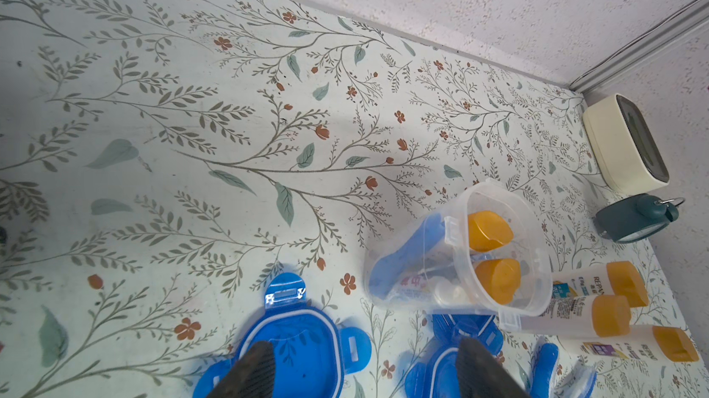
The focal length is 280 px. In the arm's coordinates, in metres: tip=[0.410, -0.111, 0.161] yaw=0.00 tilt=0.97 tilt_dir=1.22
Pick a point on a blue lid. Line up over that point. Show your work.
Blue lid: at (318, 351)
Where the gripper would land: (285, 340)
Error right in the picture ≈ 0.027 m
Error up in the picture ≈ -0.008 m
Picture right, in the arm's axes = (cos(yaw), sin(yaw)) = (cos(0.00), sin(0.00)) = (1.000, 0.000)
Picture up, in the arm's axes = (-sin(yaw), cos(yaw)) = (0.000, 1.000)
Move = error right × picture right + error up × picture up = 0.027 × (1.000, 0.000) + (-0.008) × (0.000, 1.000) = (0.027, -0.008) m
New position = tip + move = (0.410, -0.111) + (0.027, -0.008) = (0.437, -0.119) m
Distance to move = √(0.027² + (-0.008)²) = 0.028 m
Lined up before the move (within 0.02 m)? 0.028 ≥ 0.02, so no
